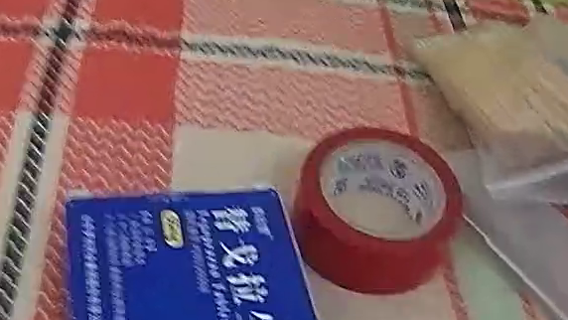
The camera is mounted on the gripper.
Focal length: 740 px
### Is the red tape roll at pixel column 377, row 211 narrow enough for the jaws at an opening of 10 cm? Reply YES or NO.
YES

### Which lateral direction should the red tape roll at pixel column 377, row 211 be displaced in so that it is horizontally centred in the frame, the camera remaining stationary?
left

